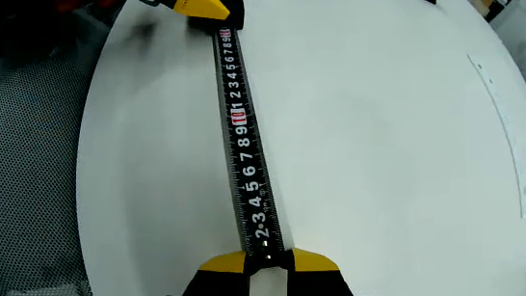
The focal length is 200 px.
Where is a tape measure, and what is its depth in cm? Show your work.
Pixel: (249, 175)
Edge pixels: (226, 151), (261, 144)
Span in pixels = sqrt((261 - 226)^2 + (151 - 144)^2) = 36 px
Actual span: about 2.2 cm
Depth = focal length * actual span / span in pixels = 200 * 2.2 / 36 = 12.2 cm
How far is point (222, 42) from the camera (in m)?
0.155
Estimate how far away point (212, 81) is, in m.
0.162
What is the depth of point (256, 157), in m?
0.123
